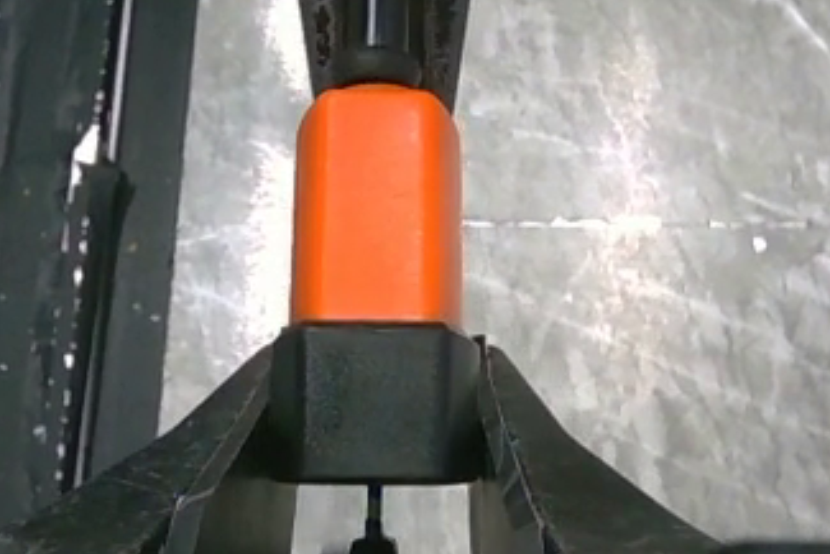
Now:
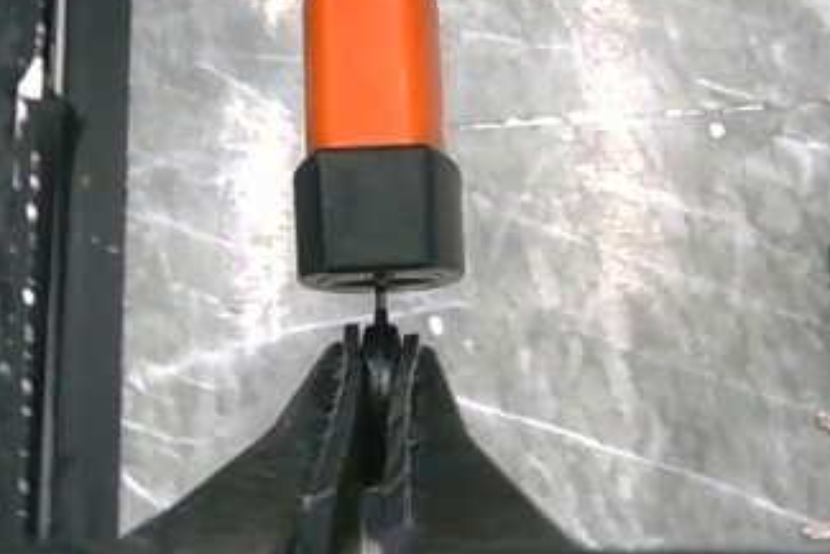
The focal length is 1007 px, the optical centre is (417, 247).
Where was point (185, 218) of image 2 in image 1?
[230, 293]
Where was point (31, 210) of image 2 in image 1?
[78, 275]
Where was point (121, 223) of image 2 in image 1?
[166, 294]
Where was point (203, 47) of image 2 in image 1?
[258, 125]
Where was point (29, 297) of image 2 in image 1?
[70, 361]
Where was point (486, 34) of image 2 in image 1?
[537, 133]
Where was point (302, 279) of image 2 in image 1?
moved
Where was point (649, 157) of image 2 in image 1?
[691, 266]
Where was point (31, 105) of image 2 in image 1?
[86, 171]
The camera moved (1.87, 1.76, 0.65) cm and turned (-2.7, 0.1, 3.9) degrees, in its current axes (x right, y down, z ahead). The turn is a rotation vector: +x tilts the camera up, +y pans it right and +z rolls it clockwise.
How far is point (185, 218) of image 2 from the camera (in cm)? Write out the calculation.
Same point in image 1: (230, 293)
Lens distortion: small
Without the rotation = (230, 293) rotated by (2.7, -0.1, -3.9) degrees = (230, 258)
Disparity in x = 230 - 185 = 45 px
Pixels from centre = 230 - 417 = -187 px
Depth = (focal length * move right - pixels from centre * move ahead) / disparity = (1007 * 1.87 - (-187) * 0.65) / 45 = (1883.09 - (-121.55)) / 45 = 2004.64 / 45 = 44.5 cm
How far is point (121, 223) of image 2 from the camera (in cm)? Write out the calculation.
Same point in image 1: (166, 294)
Lens distortion: small
Without the rotation = (166, 294) rotated by (2.7, -0.1, -3.9) degrees = (167, 264)
Disparity in x = 167 - 121 = 46 px
Pixels from centre = 167 - 417 = -250 px
Depth = (focal length * move right - pixels from centre * move ahead) / disparity = (1007 * 1.87 - (-250) * 0.65) / 46 = (1883.09 - (-162.5)) / 46 = 2045.59 / 46 = 44.5 cm
